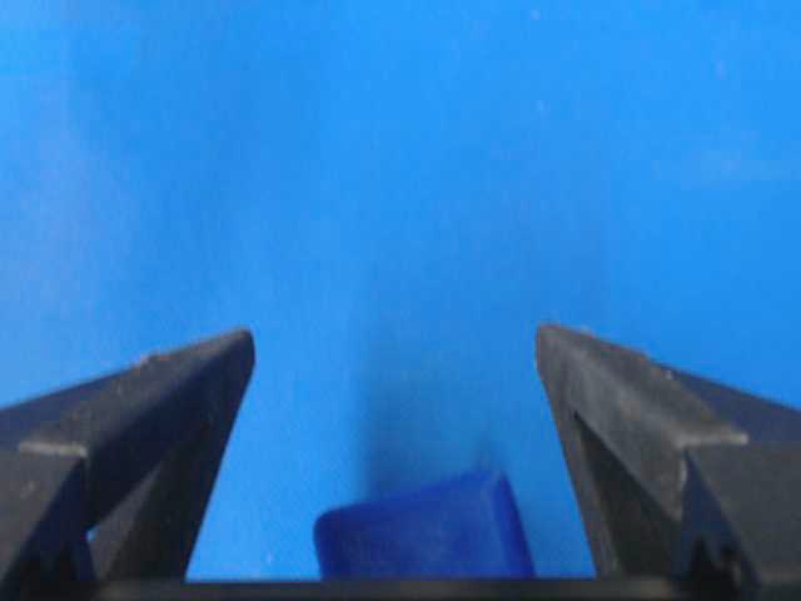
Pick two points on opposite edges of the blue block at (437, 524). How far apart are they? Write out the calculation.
Real size ≈ 4.0 cm
Opposite edges: (314, 528), (520, 523)
Apparent size = √((520 - 314)² + (528 - 523)²) = 206 px
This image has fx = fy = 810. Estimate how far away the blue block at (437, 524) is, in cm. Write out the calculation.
Depth = focal length · real size / apparent size = 810 · 4.0 / 206 = 15.7 cm
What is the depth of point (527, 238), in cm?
22.1
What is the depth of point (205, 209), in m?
0.23
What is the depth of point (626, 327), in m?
0.21
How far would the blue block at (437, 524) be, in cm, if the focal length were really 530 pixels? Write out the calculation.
Depth = focal length · real size / apparent size = 530 · 4.0 / 206 = 10.3 cm
